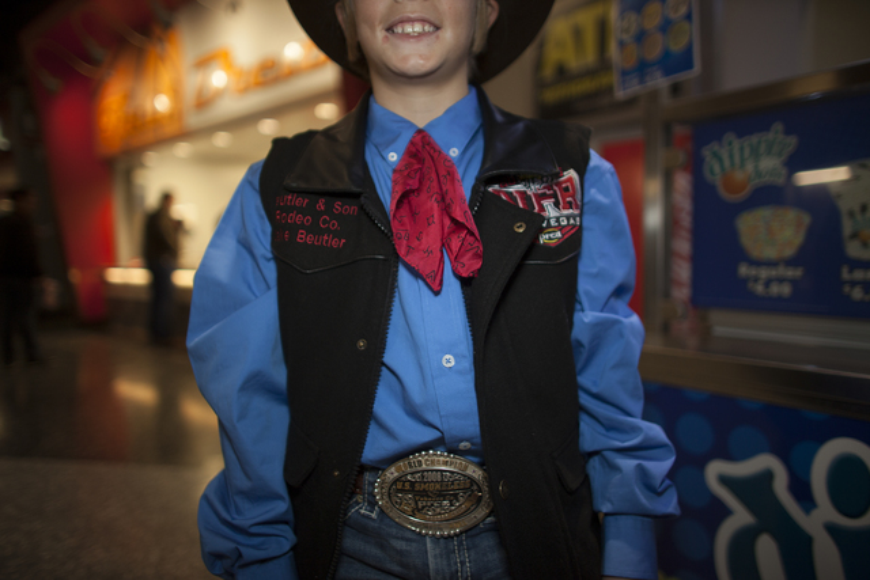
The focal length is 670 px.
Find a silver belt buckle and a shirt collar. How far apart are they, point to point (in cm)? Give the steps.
Silver belt buckle: at (434, 493), depth ≈ 57.7 cm
Shirt collar: at (438, 128), depth ≈ 63.3 cm
Gap in the image plane ≈ 33.1 cm
Depth gap = 63.3 - 57.7 = 5.6 cm
Straight-line distance = sqrt(gap in the image plane^2 + depth gap^2) = sqrt(33.1^2 + 5.6^2) = 33.6 cm
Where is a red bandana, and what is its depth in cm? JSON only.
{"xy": [432, 213], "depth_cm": 57.2}
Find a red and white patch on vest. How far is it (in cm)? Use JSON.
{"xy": [548, 204], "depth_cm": 60.6}
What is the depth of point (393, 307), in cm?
59.0
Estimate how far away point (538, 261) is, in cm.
59.3
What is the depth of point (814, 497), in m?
0.75
